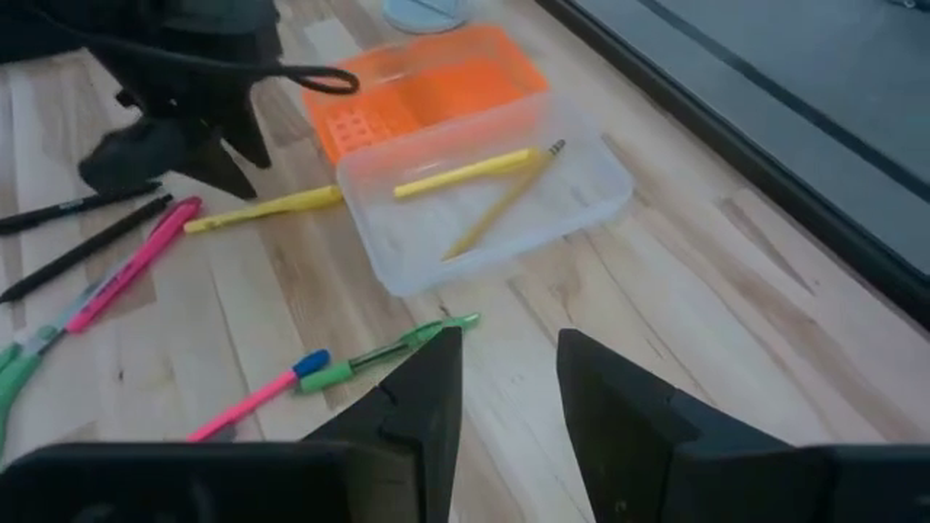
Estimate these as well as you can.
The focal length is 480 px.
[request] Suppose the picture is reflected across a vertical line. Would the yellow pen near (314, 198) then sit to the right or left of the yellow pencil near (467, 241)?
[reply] Right
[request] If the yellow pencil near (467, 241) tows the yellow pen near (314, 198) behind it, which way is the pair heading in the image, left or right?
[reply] Right
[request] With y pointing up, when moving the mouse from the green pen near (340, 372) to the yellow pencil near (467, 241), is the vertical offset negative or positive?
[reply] Positive
